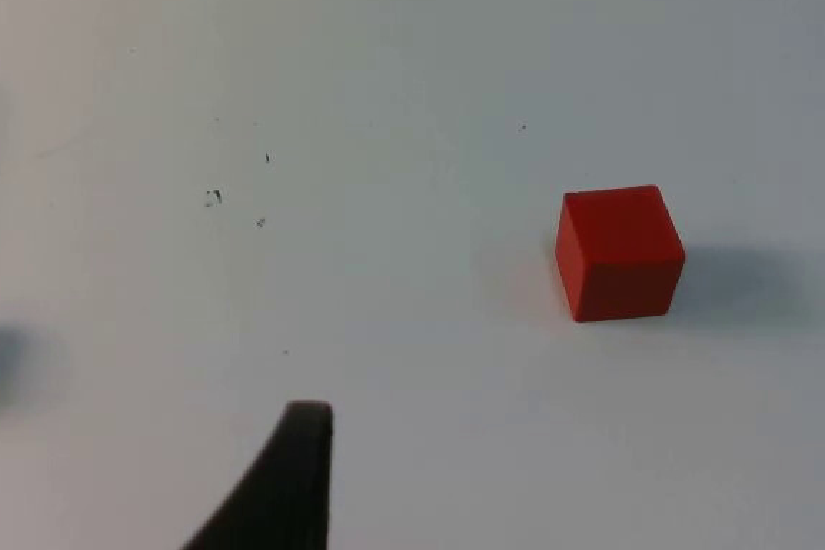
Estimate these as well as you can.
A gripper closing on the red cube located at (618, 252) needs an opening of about 7 centimetres.
